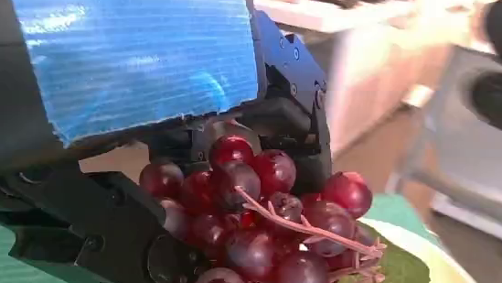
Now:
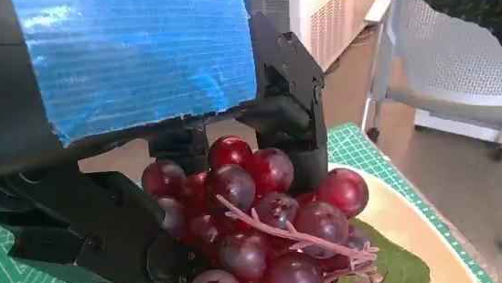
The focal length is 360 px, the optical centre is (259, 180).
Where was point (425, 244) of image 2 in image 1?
out of view
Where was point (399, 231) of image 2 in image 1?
out of view
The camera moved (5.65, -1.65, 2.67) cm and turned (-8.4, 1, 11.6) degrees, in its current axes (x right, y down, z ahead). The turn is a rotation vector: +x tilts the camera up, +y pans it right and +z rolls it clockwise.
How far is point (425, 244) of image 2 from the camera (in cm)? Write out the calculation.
In image 1: out of view, so can't triangulate
Depth by eye ≈ 26.3 cm
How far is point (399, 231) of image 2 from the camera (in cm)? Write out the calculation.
In image 1: out of view, so can't triangulate
Depth by eye ≈ 28.4 cm
